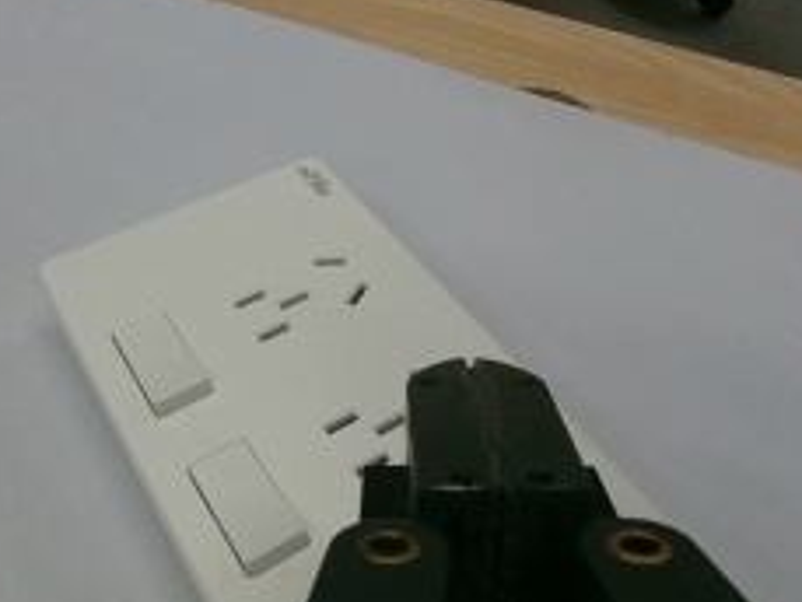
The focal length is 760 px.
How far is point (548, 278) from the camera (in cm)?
22.8
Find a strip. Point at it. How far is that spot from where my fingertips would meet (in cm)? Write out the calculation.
Where the fingertips would meet: at (465, 418), depth ~ 11.2 cm
Strip: at (243, 358), depth ~ 17.7 cm
Forward = object depth - fingertip depth = 17.7 - 11.2 = 6.5 cm
Right of the fingertips ~ -4.6 cm
Down from the fingertips ~ -1.0 cm
Straight-line distance = sqrt(forward**2 + right**2 + down**2) = sqrt(6.5**2 + (-4.6)**2 + (-1.0)**2) = 8.0 cm
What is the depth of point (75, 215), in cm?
24.3
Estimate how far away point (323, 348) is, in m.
0.179
